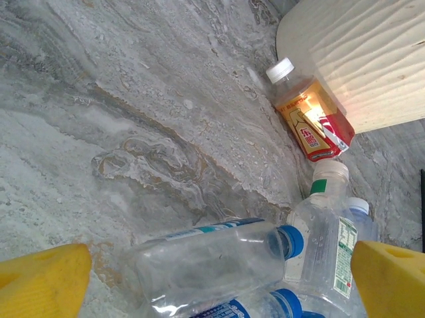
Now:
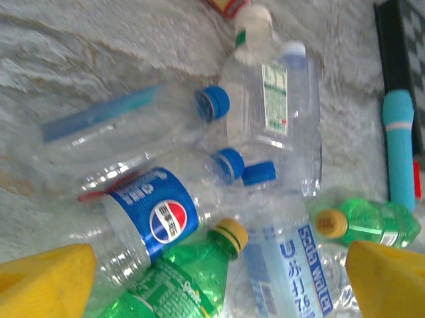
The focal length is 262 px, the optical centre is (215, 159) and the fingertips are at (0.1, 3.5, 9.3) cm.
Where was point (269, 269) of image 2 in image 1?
out of view
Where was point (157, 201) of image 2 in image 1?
out of view
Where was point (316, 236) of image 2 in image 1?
out of view
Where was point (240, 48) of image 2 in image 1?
[318, 195]
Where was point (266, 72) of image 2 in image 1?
[342, 230]
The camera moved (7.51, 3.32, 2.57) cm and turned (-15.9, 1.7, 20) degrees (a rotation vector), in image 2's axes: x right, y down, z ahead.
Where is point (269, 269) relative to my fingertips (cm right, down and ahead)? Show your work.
Same point in image 1: out of view, so can't triangulate
Estimated depth ≈ 21.9 cm
Right of the camera = (x − centre x) × depth / focal length = (269 − 215) × 21.9 / 262 = 4.5 cm
Down from the camera = (y − centre y) × depth / focal length = (269 − 159) × 21.9 / 262 = 9.2 cm
From the fingertips = (right, down, depth) − fingertips = (4.5, 9.2, 21.9) − (0.1, 3.5, 9.3) = (4.4, 5.7, 12.6) cm
Would the fingertips close on that exact spot? no
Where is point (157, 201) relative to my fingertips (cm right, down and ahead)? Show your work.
Same point in image 1: out of view, so can't triangulate
Estimated depth ≈ 16.4 cm
Right of the camera = (x − centre x) × depth / focal length = (157 − 215) × 16.4 / 262 = -3.6 cm
Down from the camera = (y − centre y) × depth / focal length = (201 − 159) × 16.4 / 262 = 2.6 cm
From the fingertips = (right, down, depth) − fingertips = (-3.6, 2.6, 16.4) − (0.1, 3.5, 9.3) = (-3.7, -0.9, 7.1) cm
Would the fingertips close on that exact spot? no
